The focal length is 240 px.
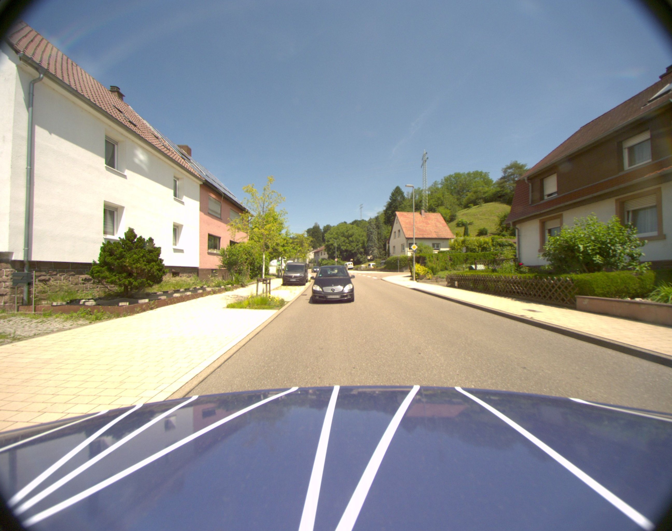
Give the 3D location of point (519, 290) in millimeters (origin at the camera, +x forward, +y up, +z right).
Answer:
(8771, -844, 6765)

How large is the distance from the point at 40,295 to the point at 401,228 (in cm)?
4138

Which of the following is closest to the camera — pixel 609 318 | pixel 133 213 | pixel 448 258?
pixel 609 318

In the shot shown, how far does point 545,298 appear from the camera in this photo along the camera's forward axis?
24.8 ft

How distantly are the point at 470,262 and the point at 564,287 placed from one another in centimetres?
2416

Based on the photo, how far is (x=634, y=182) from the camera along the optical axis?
844 cm

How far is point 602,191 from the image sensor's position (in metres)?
9.49

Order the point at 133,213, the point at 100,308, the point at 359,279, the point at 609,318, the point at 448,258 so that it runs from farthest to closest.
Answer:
the point at 448,258, the point at 359,279, the point at 133,213, the point at 100,308, the point at 609,318

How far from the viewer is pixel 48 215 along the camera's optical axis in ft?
23.7

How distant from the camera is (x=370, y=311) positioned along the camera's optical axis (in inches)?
337

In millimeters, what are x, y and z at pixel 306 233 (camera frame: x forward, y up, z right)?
(22538, 3311, -2999)

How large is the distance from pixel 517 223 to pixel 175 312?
17851mm

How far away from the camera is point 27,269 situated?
6.76 meters

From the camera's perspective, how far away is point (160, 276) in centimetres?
901

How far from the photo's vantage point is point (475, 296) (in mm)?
10798

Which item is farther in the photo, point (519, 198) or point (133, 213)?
point (519, 198)

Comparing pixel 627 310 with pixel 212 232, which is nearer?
pixel 627 310

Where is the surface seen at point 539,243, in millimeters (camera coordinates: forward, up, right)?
(13055, 1355, 11189)

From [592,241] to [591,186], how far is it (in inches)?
220

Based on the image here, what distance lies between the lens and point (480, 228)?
174 feet

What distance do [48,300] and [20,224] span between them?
2236 millimetres

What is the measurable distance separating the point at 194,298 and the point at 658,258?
56.6ft

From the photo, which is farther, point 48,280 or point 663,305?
point 48,280
